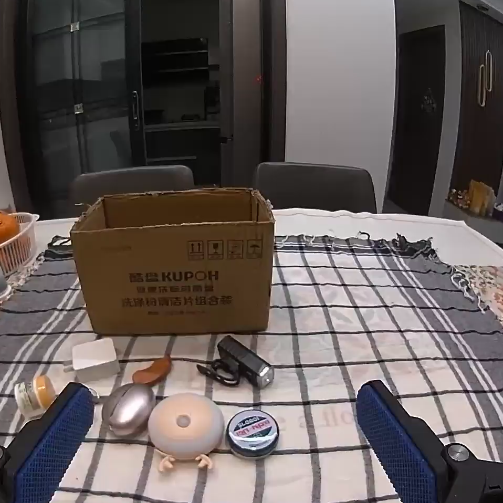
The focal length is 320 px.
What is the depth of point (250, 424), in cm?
28.1
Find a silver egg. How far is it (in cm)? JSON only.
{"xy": [127, 411], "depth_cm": 28.5}
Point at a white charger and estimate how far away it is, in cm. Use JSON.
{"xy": [95, 358], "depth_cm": 34.8}
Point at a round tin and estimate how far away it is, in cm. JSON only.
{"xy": [253, 432], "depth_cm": 27.4}
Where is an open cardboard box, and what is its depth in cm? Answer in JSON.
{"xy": [174, 272], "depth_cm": 36.1}
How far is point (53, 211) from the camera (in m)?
1.783
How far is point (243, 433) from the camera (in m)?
0.273
